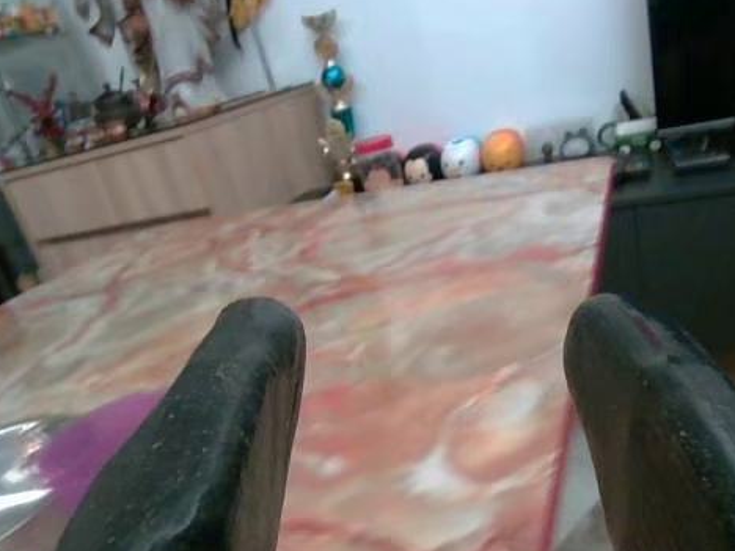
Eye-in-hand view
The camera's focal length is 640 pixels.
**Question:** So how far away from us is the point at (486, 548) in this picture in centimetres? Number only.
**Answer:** 27.3

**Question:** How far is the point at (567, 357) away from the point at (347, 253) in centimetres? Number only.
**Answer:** 65.0

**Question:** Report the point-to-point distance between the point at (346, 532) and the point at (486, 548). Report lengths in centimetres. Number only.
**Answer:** 7.1

